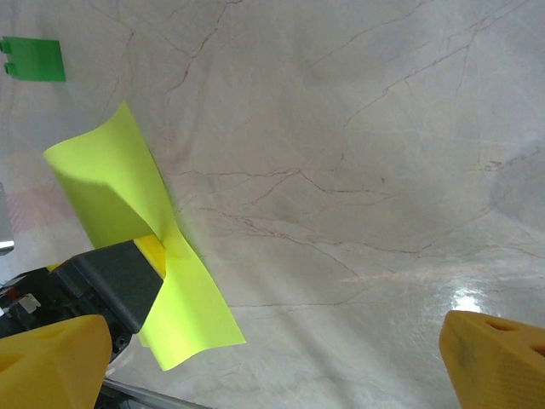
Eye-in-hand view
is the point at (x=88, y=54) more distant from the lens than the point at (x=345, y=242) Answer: yes
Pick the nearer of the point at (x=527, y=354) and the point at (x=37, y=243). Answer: the point at (x=527, y=354)
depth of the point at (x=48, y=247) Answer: ~17 in
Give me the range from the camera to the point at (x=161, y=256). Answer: ~9 in
